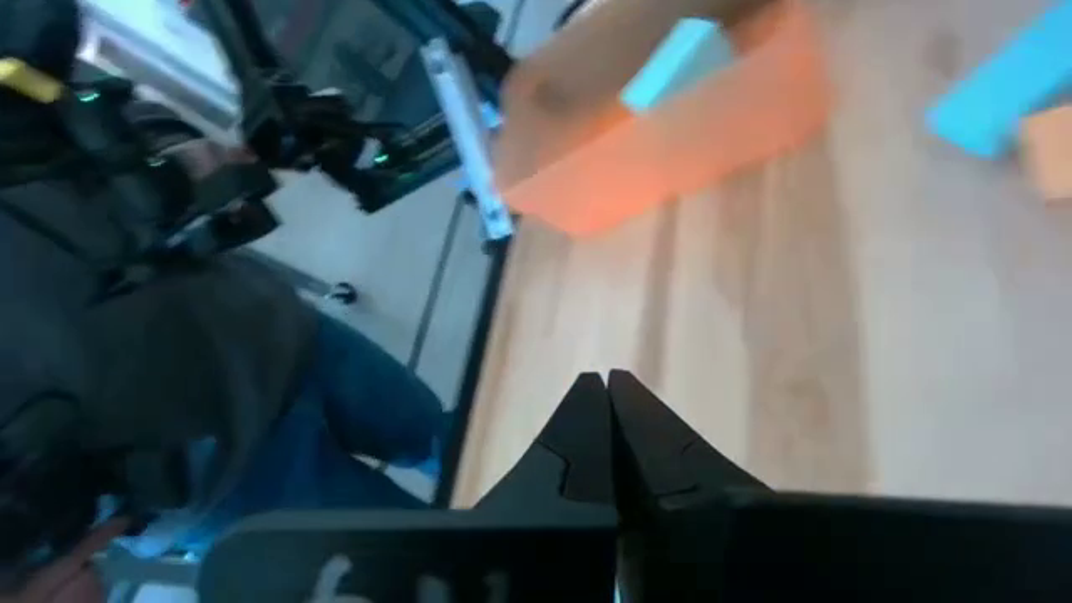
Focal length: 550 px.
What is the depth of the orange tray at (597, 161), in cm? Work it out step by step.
Physical span ≈ 18.7 cm
Edge pixels: (496, 160), (815, 27)
Span in pixels = sqrt((815 - 496)^2 + (160 - 27)^2) = 346 px
Distance from the camera = focal length * physical span / span in pixels = 550 * 18.7 / 346 = 29.7 cm
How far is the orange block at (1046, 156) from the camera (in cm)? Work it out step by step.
Physical span ≈ 3.2 cm
Edge pixels: (1046, 111), (1046, 200)
Span in pixels = 200 - 111 = 89 px
Distance from the camera = focal length * physical span / span in pixels = 550 * 3.2 / 89 = 19.8 cm
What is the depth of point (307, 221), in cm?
412.8
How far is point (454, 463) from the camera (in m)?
0.354
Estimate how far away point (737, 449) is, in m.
0.230
